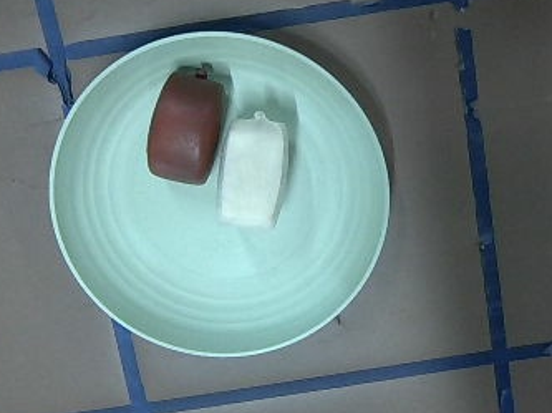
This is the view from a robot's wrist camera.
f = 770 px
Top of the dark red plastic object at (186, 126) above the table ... 4 cm
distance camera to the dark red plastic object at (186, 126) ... 43 cm
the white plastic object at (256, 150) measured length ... 7 cm
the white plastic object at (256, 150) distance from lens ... 43 cm
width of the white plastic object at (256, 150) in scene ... 3 cm
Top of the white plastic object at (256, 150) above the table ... 5 cm
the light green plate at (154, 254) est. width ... 20 cm
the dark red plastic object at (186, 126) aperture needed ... 4 cm
